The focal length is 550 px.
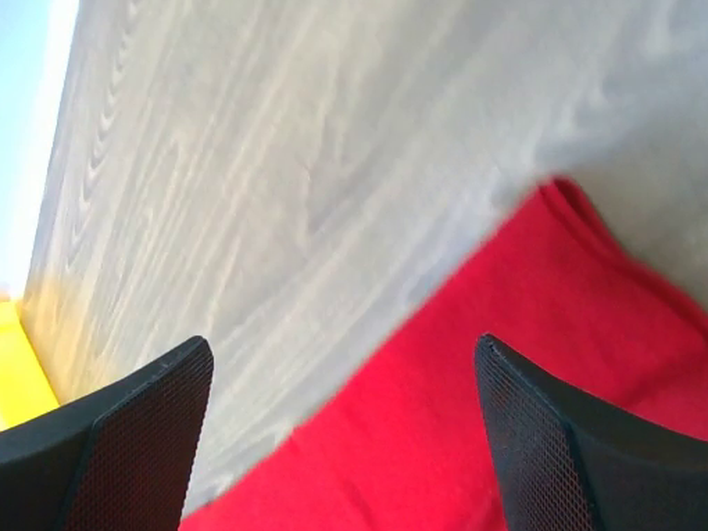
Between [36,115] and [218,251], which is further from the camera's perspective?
[36,115]

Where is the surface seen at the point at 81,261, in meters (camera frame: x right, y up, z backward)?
(-0.234, 0.003, -0.469)

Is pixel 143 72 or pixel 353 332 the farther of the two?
pixel 143 72

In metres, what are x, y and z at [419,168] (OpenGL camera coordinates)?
(0.025, 0.037, -0.211)

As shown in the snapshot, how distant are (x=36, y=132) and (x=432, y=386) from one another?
0.426m

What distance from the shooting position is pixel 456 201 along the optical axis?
20.3 centimetres

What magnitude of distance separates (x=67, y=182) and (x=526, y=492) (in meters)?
0.454

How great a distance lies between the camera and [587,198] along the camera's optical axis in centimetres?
16.9

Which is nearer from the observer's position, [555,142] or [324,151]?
[555,142]

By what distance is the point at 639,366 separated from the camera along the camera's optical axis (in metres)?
0.167

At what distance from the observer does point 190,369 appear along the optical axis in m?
0.132

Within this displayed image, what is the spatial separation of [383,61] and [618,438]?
0.562 feet

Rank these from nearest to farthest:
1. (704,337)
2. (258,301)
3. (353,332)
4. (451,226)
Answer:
(704,337) → (451,226) → (353,332) → (258,301)

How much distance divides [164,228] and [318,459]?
0.179 meters

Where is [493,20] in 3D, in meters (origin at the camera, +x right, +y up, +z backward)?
(0.046, 0.080, -0.178)

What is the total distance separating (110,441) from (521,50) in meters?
0.159

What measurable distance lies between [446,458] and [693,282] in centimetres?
12.3

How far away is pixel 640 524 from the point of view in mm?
60

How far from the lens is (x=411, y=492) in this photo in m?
0.249

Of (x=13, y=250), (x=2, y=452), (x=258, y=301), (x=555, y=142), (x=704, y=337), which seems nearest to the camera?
(x=2, y=452)

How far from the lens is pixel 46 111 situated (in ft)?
1.476

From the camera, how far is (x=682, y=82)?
0.479 feet

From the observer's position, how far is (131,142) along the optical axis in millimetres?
361
